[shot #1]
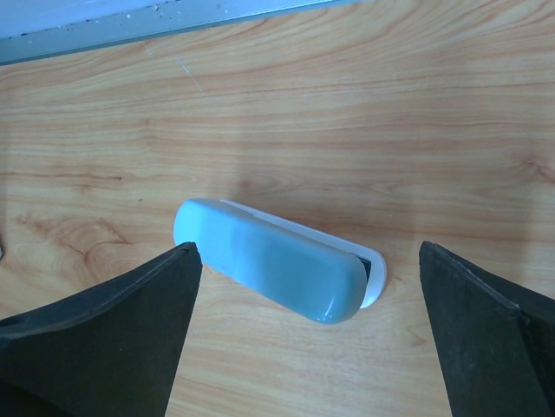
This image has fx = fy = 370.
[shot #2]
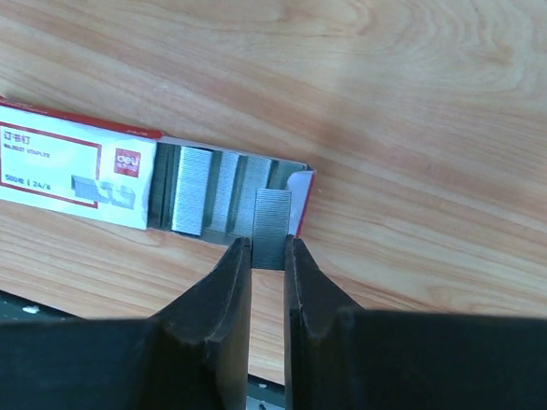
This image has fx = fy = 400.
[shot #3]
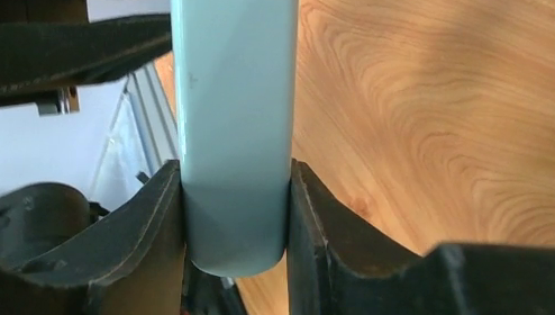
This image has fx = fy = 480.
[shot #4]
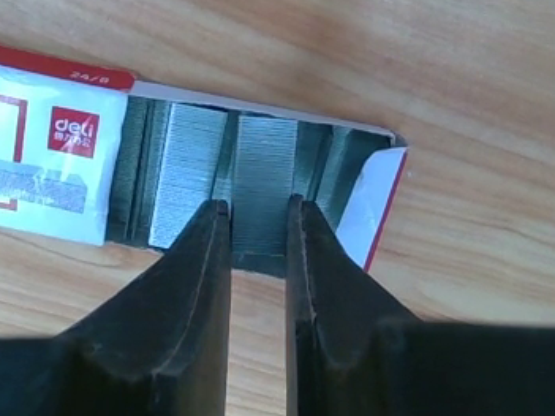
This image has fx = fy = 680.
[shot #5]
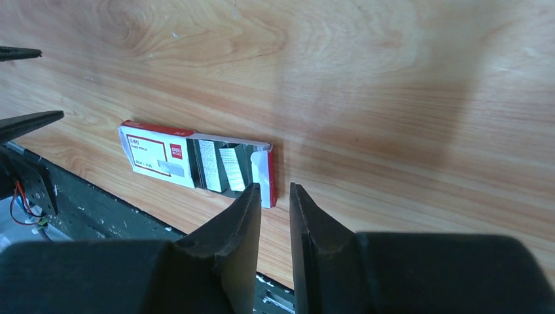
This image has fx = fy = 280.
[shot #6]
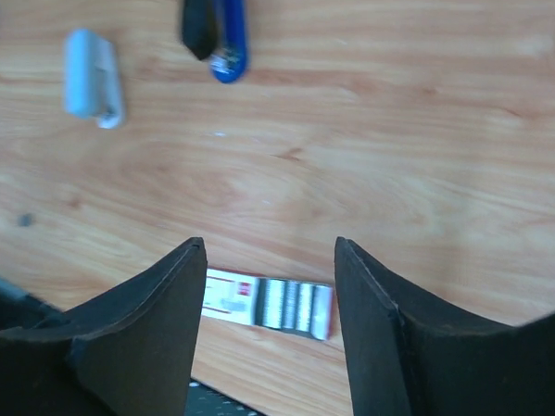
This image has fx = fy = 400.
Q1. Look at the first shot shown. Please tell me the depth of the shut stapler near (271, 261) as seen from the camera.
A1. 15.2 centimeters

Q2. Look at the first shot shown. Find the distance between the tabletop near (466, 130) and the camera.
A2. 16.4 centimeters

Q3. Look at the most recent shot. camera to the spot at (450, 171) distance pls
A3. 26.7 centimeters

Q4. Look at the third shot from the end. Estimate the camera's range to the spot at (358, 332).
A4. 8.2 centimeters

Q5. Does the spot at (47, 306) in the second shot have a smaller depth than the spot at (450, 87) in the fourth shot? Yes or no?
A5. no

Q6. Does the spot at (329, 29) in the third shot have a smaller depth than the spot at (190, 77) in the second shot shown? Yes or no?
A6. no

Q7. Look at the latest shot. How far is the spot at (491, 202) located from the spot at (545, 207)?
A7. 2.9 centimeters

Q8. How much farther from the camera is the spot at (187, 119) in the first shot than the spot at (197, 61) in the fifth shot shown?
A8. 7.7 centimeters

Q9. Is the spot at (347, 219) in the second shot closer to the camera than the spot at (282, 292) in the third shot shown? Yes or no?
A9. yes

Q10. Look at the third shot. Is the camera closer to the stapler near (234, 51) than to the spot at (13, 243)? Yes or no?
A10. yes

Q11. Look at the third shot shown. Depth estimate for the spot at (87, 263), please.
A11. 7.4 centimeters

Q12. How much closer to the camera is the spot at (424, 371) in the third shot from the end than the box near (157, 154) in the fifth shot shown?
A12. 16.2 centimeters

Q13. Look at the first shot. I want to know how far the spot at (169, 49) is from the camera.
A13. 25.0 centimeters

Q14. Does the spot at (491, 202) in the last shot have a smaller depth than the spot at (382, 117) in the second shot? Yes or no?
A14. no

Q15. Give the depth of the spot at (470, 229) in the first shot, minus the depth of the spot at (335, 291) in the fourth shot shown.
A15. 6.6 centimeters

